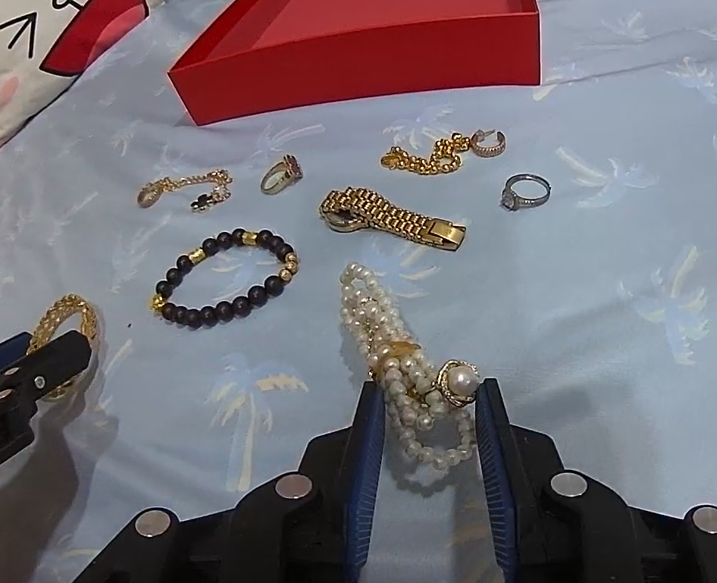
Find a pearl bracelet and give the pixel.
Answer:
(406, 371)

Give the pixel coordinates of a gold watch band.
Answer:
(391, 216)

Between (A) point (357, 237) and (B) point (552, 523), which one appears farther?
(A) point (357, 237)

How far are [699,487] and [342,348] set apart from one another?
0.438 ft

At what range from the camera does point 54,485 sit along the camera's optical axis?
0.564ft

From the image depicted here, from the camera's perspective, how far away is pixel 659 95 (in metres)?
0.214

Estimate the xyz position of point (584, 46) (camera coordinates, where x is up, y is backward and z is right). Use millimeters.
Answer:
(168, -261, 148)

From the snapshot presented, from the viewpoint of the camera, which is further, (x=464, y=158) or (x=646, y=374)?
(x=464, y=158)

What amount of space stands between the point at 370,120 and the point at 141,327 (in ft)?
0.553

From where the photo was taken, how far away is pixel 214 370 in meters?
0.185

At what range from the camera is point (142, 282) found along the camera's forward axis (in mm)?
230

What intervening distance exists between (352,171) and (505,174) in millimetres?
77

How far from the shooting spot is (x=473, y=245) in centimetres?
18.7

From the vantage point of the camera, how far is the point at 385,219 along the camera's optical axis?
0.661ft

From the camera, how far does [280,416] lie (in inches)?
6.48

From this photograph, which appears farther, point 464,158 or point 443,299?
point 464,158

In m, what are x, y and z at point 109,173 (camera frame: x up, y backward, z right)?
(0.088, -0.319, -0.195)

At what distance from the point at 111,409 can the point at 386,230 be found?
0.490 ft

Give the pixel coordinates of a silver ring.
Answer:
[524,193]

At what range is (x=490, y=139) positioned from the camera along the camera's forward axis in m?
0.226
